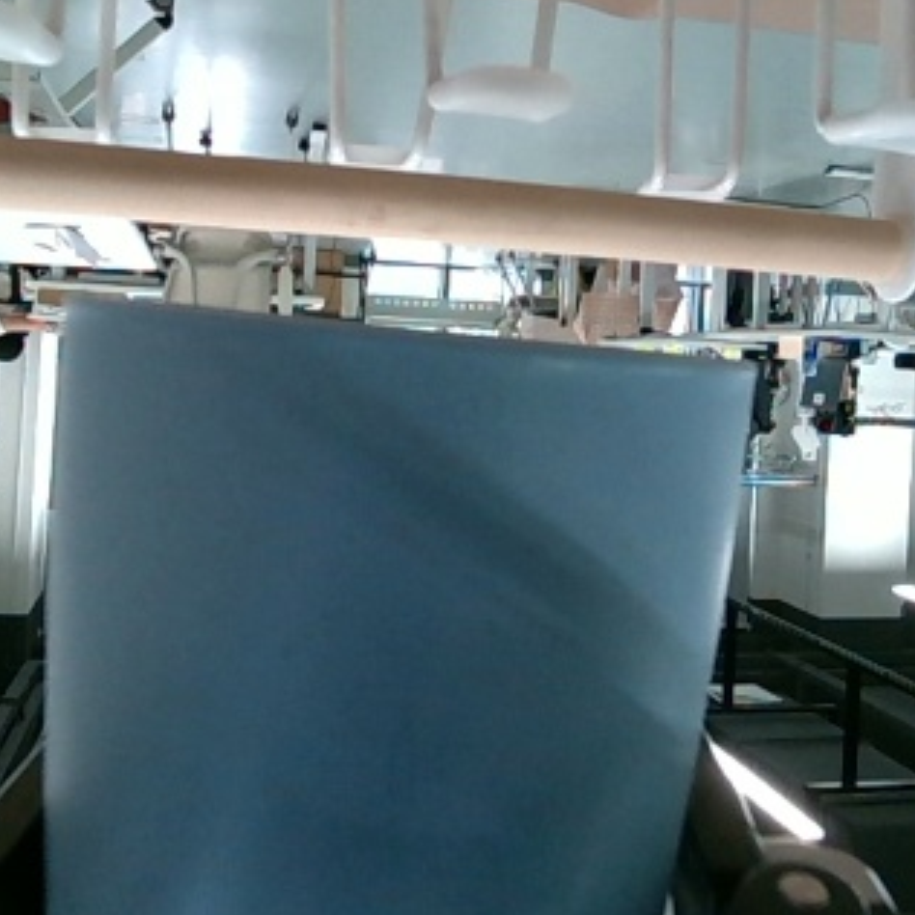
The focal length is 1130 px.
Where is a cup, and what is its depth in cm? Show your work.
Pixel: (392, 661)
Edges: (46, 652), (705, 698)
Size in pixels = √((705 − 46)² + (698 − 652)²) = 661 px
Real size ≈ 7.2 cm
Depth = focal length × real size ÷ size in pixels = 1130 × 7.2 ÷ 661 = 12.3 cm
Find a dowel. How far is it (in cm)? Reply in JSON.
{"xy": [302, 198], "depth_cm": 21.1}
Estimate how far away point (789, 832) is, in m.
0.125
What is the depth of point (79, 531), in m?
0.114
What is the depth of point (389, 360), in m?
0.110
